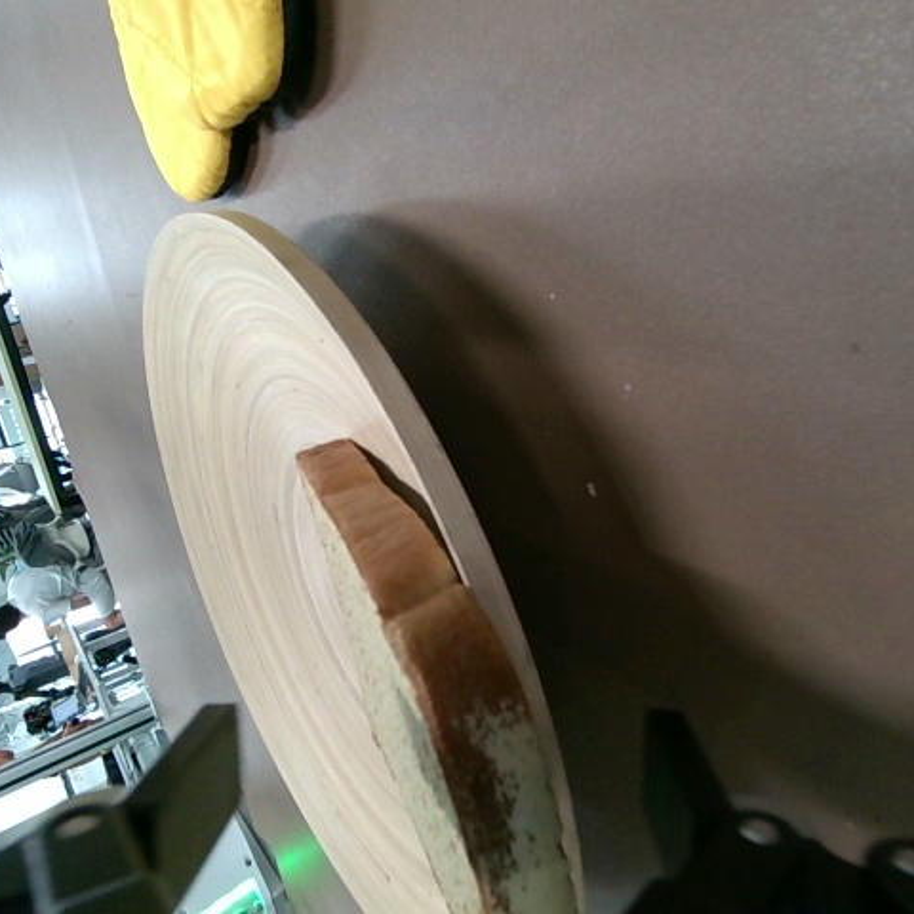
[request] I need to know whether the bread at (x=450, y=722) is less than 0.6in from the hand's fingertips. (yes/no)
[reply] No.
